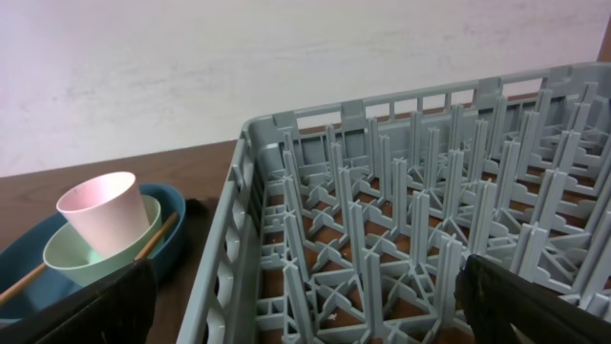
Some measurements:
[request] If the image were cropped to keep only x < width / 2, would the chopstick at (x=17, y=287) be cut out?
[reply] No.
[request] If the small pink cup at (x=100, y=205) is the target, is a leftward correction in the camera view the wrong move?
[reply] No.
[request] With x increasing rightward, is the step dx from the small pink cup at (x=100, y=205) to the image centre positive?
[reply] Yes.
[request] From which side should air be blown at the pale-green bowl at (x=71, y=257) to move it away from the photo's middle, right or left?
[reply] Right.
